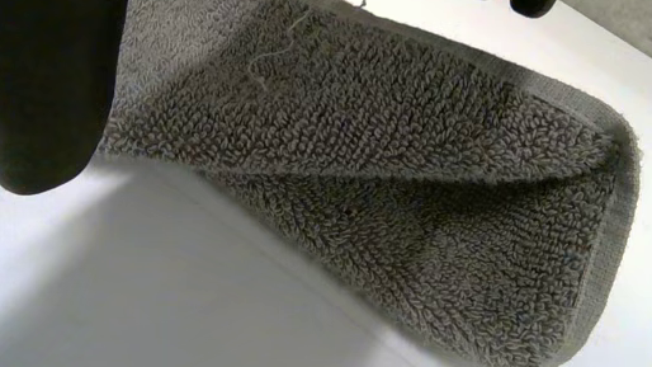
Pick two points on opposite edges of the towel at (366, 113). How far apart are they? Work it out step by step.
Actual span ≈ 7.8 cm
Endpoints: (293, 243), (415, 29)
Span in the image = √((415 − 293)² + (243 − 29)²) = 246 px
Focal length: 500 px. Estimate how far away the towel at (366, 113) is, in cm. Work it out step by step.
Depth = focal length × actual span / span in the image = 500 × 7.8 / 246 = 15.9 cm
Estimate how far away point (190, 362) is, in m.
0.129
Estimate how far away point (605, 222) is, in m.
0.140
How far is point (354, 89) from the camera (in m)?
0.150
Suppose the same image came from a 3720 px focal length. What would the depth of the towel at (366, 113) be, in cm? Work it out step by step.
Depth = focal length × actual span / span in the image = 3720 × 7.8 / 246 = 118.0 cm
